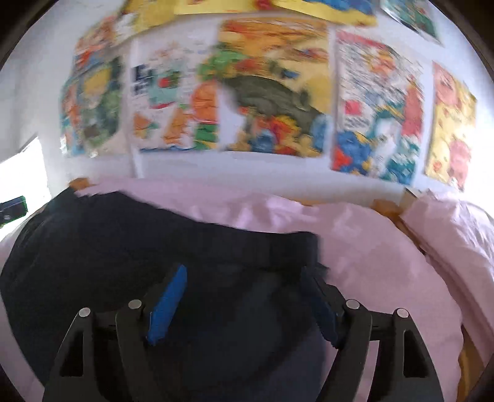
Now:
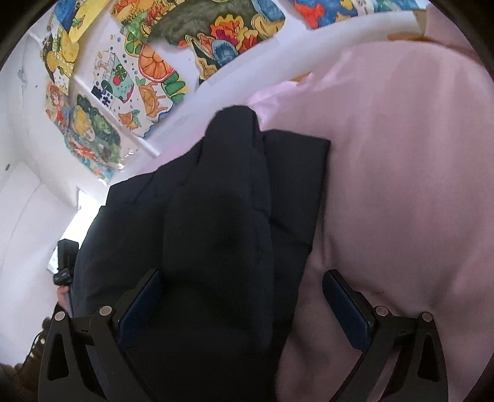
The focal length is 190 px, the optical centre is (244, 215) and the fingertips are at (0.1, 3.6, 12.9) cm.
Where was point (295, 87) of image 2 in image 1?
[302, 211]
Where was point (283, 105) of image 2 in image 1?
[295, 225]
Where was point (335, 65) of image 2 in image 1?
[340, 215]
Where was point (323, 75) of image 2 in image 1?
[332, 219]
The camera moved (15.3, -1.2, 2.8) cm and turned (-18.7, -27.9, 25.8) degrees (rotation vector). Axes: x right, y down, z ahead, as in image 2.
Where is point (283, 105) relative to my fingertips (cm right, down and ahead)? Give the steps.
Same point in image 1: (295, 225)
Lens distortion: noticeable, but triangulation still works here
With the camera's turn undone = (295, 225) rotated by (18.7, 27.9, -25.8) degrees = (408, 95)
Parallax in x = 408 - 283 = 125 px
Pixels from centre = 408 - 244 = 164 px
Depth = (focal length * move right - pixels from centre * move ahead) / parallax = (190 * 15.3 - 164 * 2.8) / 125 = (2907 - 459.2) / 125 = 2447.8 / 125 = 19.6 cm
Right of the camera ~ 4.7 cm
Down from the camera ~ -13.0 cm
Offset = (right, down, depth) - fingertips = (4.7, -13.0, 19.6) - (0.1, 3.6, 12.9) = (4.6, -16.6, 6.7) cm
If I closed now, would that point be between the fingertips? no
